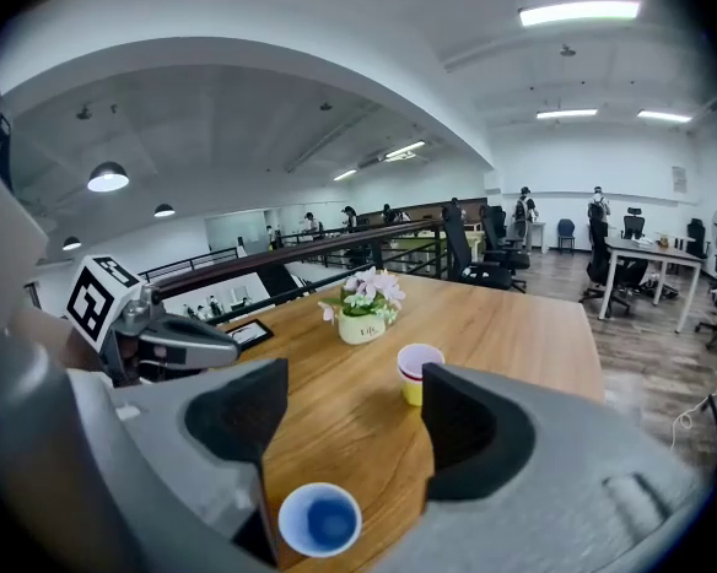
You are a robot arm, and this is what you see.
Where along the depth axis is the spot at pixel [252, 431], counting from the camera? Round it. 2in
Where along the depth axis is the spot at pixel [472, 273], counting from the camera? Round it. 69in
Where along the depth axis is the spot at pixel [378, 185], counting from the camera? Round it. 233in
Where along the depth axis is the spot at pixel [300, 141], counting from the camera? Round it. 152in
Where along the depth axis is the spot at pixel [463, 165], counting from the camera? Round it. 168in
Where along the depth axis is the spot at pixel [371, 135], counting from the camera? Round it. 157in
